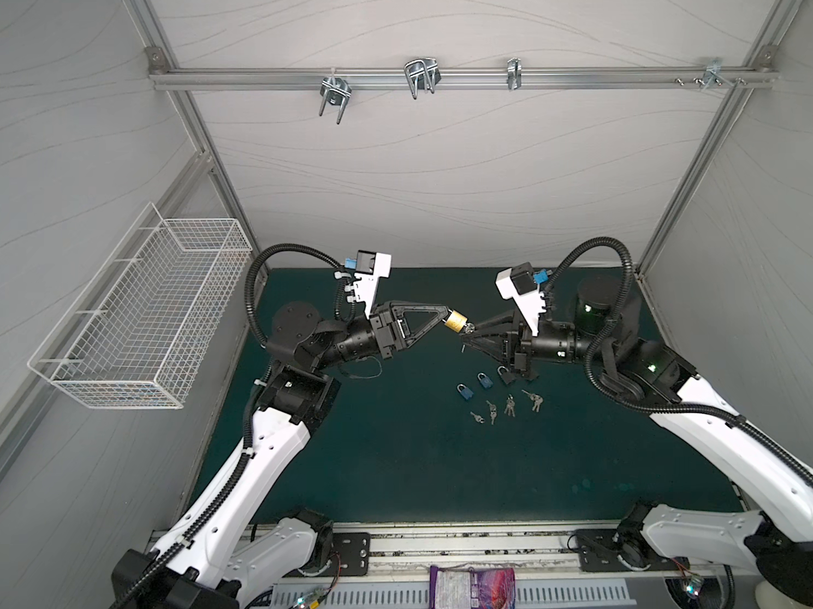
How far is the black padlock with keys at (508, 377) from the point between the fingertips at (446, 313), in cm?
49.0
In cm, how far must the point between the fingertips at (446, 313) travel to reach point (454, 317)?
1.3
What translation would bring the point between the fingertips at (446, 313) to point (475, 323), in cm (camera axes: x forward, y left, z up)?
1.0, -4.2, -1.5
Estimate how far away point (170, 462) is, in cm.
82.9
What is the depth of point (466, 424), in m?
0.930
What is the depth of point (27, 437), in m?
0.513
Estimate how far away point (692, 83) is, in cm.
81.1
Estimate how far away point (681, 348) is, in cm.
111.2
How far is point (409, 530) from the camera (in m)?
0.783
